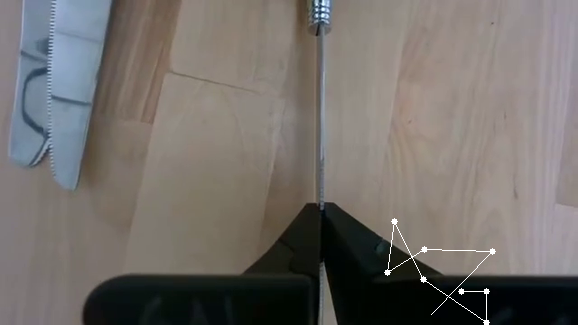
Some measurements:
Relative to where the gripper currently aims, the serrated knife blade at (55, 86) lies 3.6in to the left and 1.8in up.
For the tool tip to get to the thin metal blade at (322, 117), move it 0.1in to the right, 1.2in up and 0.8in forward.
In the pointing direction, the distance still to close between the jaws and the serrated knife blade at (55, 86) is 0.3in.
